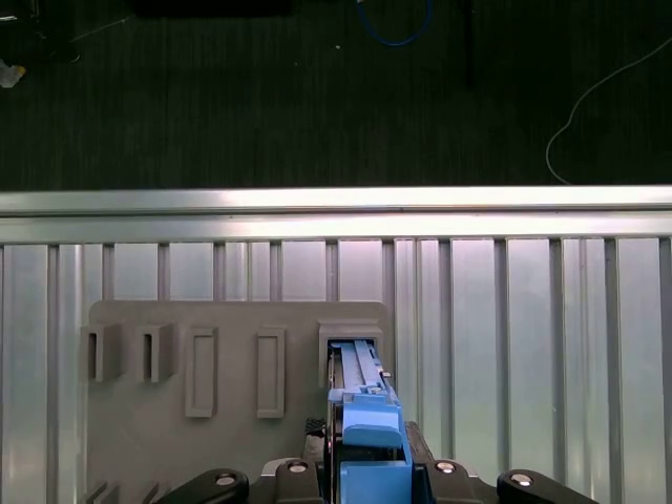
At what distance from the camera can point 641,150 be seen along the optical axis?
1130mm

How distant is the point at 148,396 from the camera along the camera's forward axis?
0.283m

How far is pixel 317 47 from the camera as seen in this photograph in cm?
112.6

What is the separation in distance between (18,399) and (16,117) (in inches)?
45.99

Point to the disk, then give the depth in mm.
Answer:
(362, 415), 119 mm

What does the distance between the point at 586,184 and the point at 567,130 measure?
156mm

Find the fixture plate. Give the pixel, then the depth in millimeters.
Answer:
(231, 441), 281 millimeters

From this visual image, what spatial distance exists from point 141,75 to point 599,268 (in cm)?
121.2

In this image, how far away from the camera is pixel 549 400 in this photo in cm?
29.3

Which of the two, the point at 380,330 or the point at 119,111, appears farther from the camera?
the point at 119,111

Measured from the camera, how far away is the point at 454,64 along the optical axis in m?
1.129

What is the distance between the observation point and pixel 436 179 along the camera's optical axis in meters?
1.121

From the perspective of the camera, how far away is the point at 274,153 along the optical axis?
1.120m

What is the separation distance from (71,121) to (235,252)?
1.122 metres

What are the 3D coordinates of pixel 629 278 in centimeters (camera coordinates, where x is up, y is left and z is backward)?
(-1.5, -21.1, -29.6)

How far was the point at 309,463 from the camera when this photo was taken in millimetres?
108

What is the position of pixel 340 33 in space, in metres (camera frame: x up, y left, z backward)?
(0.613, -0.012, -1.127)

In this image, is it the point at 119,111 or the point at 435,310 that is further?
the point at 119,111
